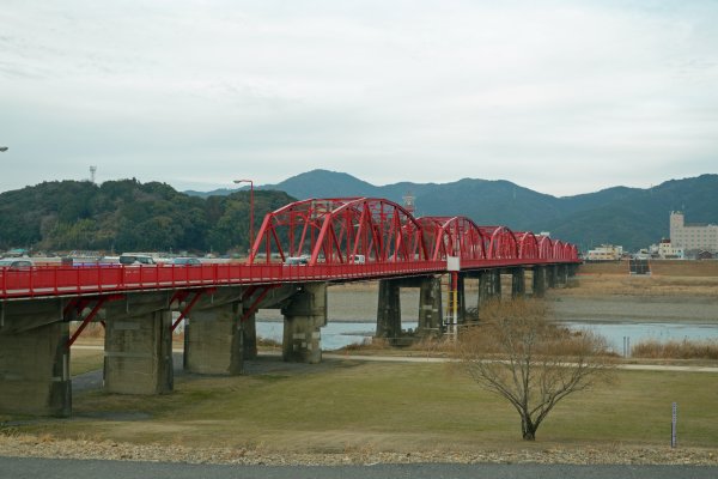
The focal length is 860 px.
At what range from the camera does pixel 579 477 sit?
78.7 feet

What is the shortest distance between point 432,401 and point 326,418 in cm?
700

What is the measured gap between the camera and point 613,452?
91.8 ft

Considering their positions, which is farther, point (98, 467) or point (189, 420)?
point (189, 420)

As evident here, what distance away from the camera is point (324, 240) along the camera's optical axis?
79.8 m

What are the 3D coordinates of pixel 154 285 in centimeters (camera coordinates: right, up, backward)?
(-1032, -233, -4353)

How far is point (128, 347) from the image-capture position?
47938 millimetres

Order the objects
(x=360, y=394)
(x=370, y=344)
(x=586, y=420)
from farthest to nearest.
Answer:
(x=370, y=344)
(x=360, y=394)
(x=586, y=420)

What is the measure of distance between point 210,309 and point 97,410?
15911 mm

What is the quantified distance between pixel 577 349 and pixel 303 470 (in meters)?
26.2

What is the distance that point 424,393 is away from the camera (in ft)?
157

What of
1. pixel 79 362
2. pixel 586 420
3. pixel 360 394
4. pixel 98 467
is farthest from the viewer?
pixel 79 362

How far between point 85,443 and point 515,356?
18427mm

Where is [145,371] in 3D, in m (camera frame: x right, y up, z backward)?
(-11.75, -7.27, -47.34)

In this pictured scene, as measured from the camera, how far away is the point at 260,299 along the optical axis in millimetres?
60312

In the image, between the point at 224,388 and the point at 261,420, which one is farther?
the point at 224,388

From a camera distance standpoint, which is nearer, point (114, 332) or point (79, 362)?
point (114, 332)

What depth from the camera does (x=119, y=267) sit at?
40656 mm

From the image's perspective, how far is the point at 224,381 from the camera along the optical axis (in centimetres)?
5369

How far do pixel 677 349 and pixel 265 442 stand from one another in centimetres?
4547

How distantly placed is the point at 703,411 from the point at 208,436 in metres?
23.7

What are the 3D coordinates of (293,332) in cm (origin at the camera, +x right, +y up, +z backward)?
(-495, -704, -6538)

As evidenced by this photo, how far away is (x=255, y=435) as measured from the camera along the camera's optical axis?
33.5 m
